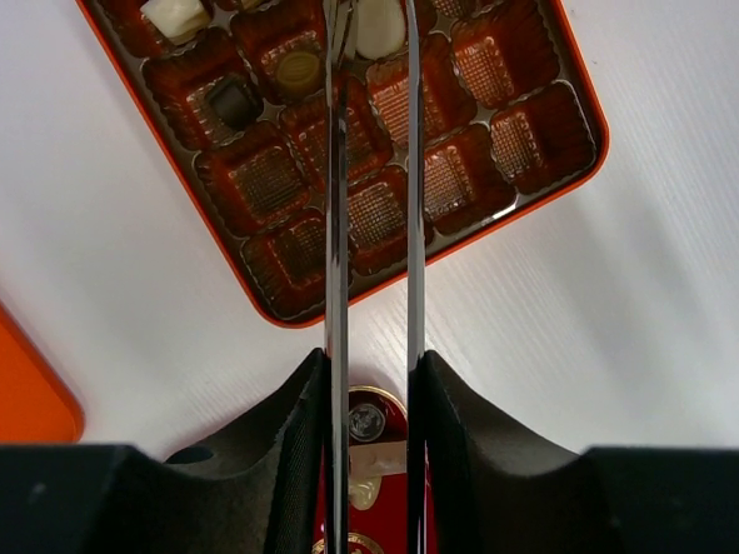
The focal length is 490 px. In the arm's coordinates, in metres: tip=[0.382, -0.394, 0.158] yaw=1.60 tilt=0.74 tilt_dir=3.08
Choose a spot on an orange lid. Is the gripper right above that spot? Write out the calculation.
Orange lid: pixel (29, 407)
Where the gripper would land: (355, 299)
Error right in the image: about -0.187 m
Error up in the image: about -0.061 m
Image right, in the arm's axes = (cos(yaw), sin(yaw)) = (cos(1.60), sin(1.60)) = (-0.029, 1.000)
Image up, in the arm's axes = (-sin(yaw), cos(yaw)) = (-1.000, -0.029)
Move = error right * image right + error up * image up = -0.187 * (-0.029, 1.000) + (-0.061) * (-1.000, -0.029) = (0.066, -0.185) m
Target = tip + move = (0.382, -0.394) + (0.066, -0.185) = (0.448, -0.579) m
Length of the move = sqrt(0.066^2 + (-0.185)^2) = 0.196 m
Lined up (within 0.02 m)? 0.196 >= 0.02, so no
